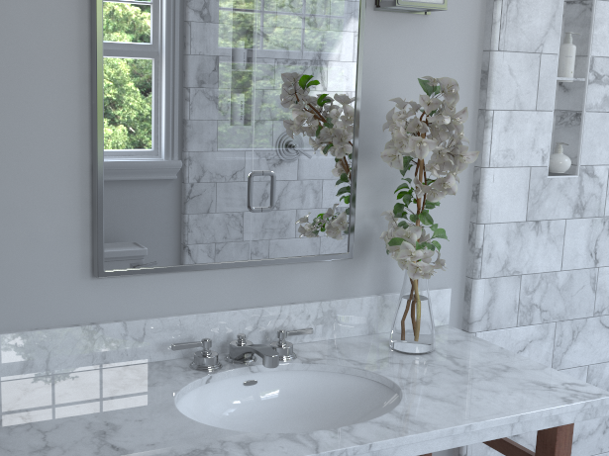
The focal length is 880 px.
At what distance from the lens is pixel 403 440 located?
174 cm

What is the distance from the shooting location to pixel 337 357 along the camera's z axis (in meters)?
2.21

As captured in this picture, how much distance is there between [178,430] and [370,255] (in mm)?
873

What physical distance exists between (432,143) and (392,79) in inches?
15.5

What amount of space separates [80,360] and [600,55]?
422 cm

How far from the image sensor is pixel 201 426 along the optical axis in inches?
68.6

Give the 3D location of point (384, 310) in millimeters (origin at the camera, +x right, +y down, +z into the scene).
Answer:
(222, 228, 2434)

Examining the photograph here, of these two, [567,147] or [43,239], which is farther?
[567,147]

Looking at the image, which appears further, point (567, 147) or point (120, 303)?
point (567, 147)

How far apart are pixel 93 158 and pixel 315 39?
625mm

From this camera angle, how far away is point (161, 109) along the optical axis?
2.02 metres

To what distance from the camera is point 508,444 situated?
216 centimetres

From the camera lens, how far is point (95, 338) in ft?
6.69

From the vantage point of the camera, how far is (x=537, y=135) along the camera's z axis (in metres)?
5.29

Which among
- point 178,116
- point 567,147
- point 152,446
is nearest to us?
point 152,446

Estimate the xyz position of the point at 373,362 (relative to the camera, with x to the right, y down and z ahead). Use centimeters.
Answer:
(17, 34, 219)

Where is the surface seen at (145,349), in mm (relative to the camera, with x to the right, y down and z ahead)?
(-385, 294, 2105)

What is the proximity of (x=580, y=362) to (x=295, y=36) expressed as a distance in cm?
315

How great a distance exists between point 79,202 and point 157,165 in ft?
0.65

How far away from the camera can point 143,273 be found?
2.06 meters

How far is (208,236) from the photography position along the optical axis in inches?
83.9

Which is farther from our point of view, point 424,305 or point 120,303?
point 424,305

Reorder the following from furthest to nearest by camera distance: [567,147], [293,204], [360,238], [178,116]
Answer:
[567,147] > [360,238] > [293,204] > [178,116]
